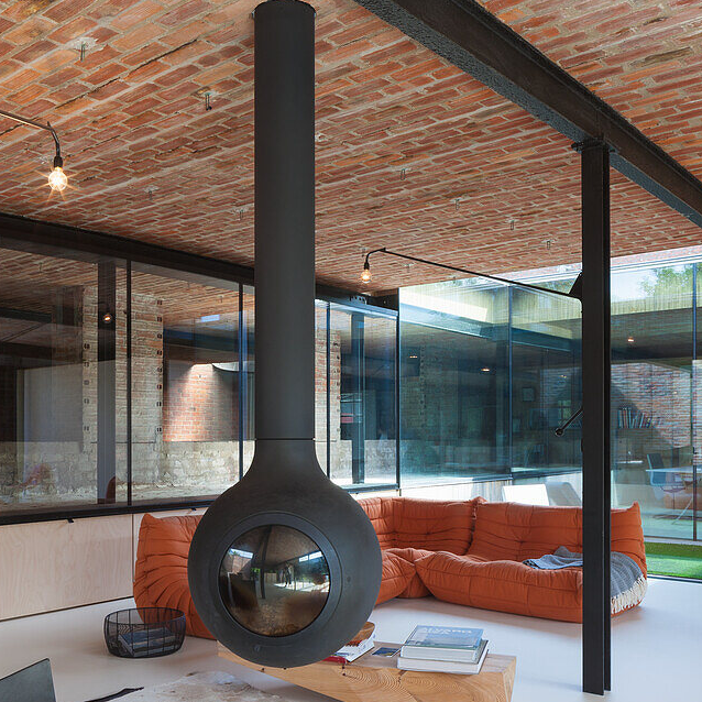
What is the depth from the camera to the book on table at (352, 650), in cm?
415.4
